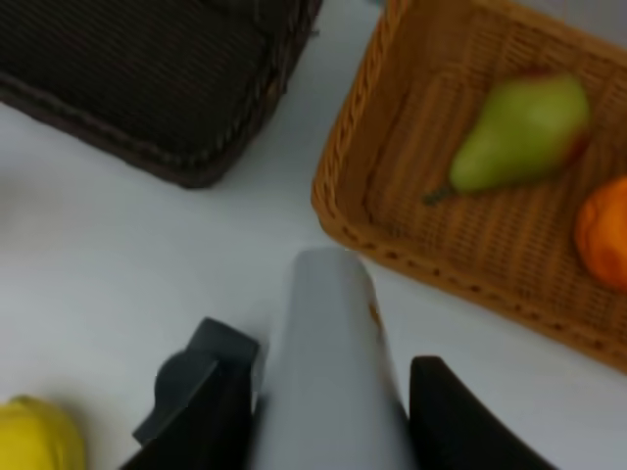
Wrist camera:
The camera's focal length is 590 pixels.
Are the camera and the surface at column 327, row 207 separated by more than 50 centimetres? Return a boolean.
False

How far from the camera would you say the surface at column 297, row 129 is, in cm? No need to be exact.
44

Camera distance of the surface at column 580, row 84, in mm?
375

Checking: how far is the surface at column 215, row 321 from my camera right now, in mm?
304

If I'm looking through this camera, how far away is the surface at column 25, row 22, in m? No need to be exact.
0.44

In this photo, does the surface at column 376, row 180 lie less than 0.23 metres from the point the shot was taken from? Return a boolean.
False

